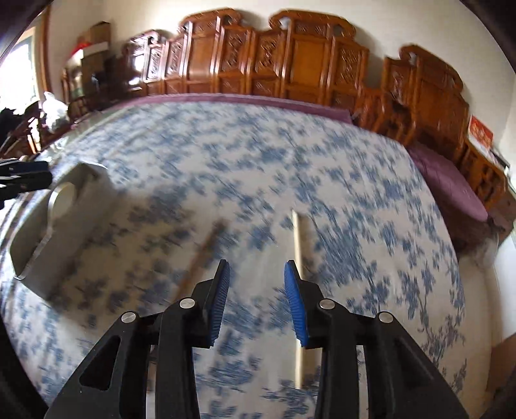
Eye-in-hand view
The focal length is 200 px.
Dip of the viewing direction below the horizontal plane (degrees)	46
